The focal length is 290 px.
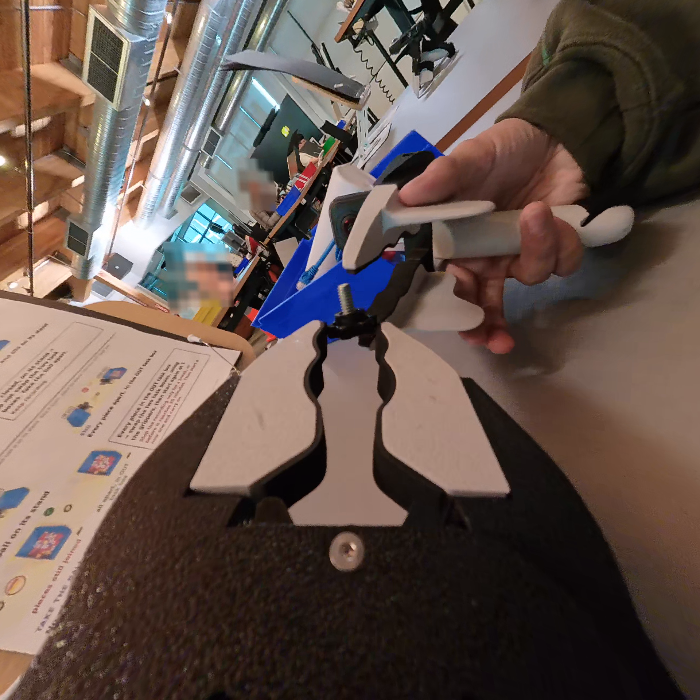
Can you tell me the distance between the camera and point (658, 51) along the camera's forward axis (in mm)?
133

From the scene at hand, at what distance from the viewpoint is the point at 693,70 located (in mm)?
134

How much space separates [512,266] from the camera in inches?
7.13

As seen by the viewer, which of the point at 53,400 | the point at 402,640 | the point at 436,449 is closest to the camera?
the point at 402,640

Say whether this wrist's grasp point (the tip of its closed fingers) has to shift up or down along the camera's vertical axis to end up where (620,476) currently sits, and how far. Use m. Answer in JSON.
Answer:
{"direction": "down", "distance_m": 0.067}

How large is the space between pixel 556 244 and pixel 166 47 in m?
6.057

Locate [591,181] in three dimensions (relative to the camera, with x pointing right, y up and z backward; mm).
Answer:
(132, 92, -160)

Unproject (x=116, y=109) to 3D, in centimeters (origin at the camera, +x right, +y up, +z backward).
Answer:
(-243.1, 249.9, -305.2)

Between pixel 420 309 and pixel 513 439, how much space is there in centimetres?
11.1

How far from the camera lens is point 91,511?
0.251 metres

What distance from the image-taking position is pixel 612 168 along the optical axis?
15.9 cm

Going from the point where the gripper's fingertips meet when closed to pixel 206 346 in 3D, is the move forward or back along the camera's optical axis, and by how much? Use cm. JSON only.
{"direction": "forward", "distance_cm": 24.1}

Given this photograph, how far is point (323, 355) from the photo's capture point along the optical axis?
0.119 metres

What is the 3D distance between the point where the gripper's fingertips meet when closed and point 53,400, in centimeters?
34.7

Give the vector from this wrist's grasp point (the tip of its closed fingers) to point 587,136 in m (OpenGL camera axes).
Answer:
(0.123, 0.100, -0.009)

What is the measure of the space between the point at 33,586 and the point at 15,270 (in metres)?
6.321

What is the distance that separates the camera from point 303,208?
135.01 inches

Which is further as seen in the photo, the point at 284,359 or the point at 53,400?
the point at 53,400

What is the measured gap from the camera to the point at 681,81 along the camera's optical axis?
135mm

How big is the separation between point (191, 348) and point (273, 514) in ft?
1.228

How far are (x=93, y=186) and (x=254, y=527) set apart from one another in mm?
5537

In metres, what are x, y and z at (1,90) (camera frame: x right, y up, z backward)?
(-3.319, 2.469, -2.796)

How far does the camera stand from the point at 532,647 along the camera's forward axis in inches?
1.56

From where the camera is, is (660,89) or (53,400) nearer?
(660,89)

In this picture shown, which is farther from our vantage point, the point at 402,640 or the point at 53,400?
the point at 53,400

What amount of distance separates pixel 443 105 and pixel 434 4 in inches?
100.78

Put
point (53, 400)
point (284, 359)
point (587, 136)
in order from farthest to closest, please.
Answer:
point (53, 400), point (587, 136), point (284, 359)
